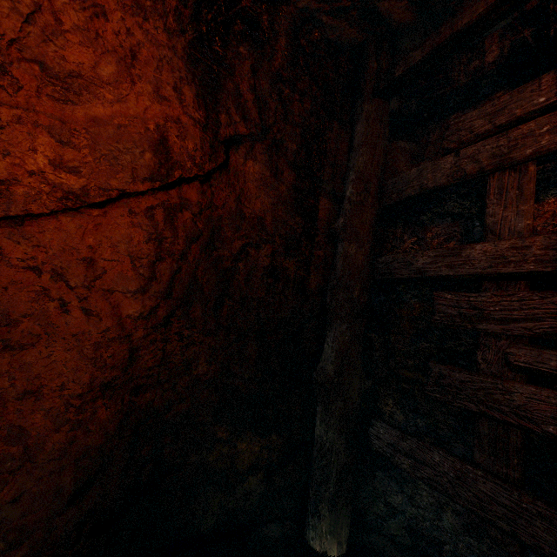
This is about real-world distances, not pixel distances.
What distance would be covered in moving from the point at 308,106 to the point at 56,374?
9.68ft

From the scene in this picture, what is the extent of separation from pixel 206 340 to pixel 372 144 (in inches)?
89.2

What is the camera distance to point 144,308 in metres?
1.73

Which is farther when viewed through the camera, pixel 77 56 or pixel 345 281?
pixel 345 281

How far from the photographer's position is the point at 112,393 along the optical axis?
1616 mm

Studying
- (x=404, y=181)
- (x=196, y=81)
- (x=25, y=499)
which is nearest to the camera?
(x=25, y=499)

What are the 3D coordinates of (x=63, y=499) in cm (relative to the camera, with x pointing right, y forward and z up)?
(-106, 138, -109)

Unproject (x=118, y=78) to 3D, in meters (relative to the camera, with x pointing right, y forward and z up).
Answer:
(-0.97, 1.69, 1.21)

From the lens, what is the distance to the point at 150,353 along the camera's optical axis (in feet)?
5.99

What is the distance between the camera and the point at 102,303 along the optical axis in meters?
1.59

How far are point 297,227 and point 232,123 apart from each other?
1.04 meters

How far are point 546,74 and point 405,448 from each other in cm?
250

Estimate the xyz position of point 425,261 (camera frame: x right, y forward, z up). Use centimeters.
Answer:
(109, 207, 13)

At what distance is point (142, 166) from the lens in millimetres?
1730

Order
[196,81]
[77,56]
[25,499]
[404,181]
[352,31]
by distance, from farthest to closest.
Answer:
[352,31], [404,181], [196,81], [77,56], [25,499]

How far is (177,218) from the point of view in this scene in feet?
6.15

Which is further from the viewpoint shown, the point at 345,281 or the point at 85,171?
the point at 345,281

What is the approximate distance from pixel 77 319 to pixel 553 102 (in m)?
2.93

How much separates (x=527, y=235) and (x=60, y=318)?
2.68 metres

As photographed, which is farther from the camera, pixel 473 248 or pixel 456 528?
pixel 456 528

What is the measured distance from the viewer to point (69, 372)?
4.92 feet

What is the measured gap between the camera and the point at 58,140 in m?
1.55

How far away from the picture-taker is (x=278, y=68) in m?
2.56
